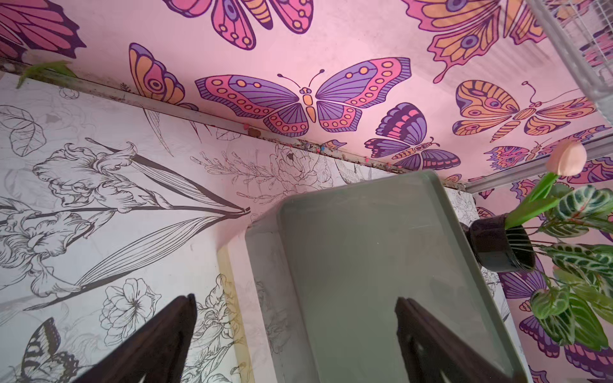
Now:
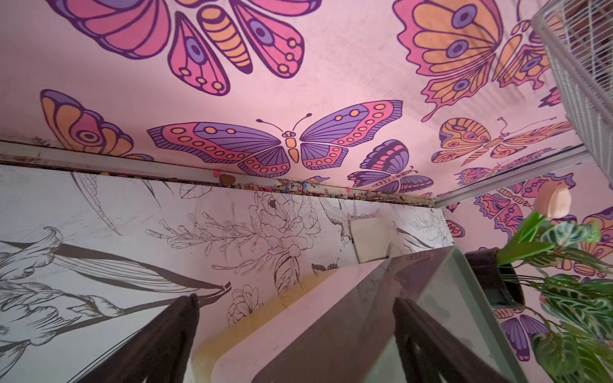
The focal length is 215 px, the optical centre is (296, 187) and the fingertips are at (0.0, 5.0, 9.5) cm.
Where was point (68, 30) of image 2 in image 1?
out of view
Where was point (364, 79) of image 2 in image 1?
[369, 35]
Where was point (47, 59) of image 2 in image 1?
[136, 18]
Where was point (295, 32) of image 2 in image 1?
out of view
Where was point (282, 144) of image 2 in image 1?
[300, 101]
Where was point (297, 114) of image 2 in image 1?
[311, 70]
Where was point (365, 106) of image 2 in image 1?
[373, 63]
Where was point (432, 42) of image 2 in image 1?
out of view
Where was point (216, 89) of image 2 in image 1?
[245, 43]
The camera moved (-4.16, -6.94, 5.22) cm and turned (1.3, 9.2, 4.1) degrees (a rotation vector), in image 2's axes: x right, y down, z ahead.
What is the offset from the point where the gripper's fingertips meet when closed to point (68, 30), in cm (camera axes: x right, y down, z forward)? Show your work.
In image 1: out of view, so can't triangulate
Depth by eye ≈ 14.7 cm
Right of the camera ≈ -15.7 cm
Down from the camera ≈ -10.2 cm
From the fingertips = (right, down, depth) − fingertips = (-15.7, -10.2, 14.7) − (0.0, 5.0, 9.5) = (-15.7, -15.2, 5.2) cm
Between the fingers? no
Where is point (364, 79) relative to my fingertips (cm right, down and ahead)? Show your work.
In image 1: (369, 35)
Lens distortion: small
Without the rotation = (369, 35) rotated by (-1.3, -9.2, -4.1) degrees = (321, 44)
Parallax in x = 321 − 364 = -43 px
Pixels from centre = 321 − 296 = 25 px
Depth = (focal length × move right − pixels from centre × move ahead) / parallax = (215 × (-4.16) − 25 × 5.22) / (-43) = (-894.4 − 130.5) / (-43) = -1024.9 / (-43) = 23.8 cm
Right of the camera ≈ 7.5 cm
Down from the camera ≈ -11.2 cm
From the fingertips = (right, down, depth) − fingertips = (7.5, -11.2, 23.8) − (0.0, 5.0, 9.5) = (7.5, -16.2, 14.3) cm
Between the fingers? no
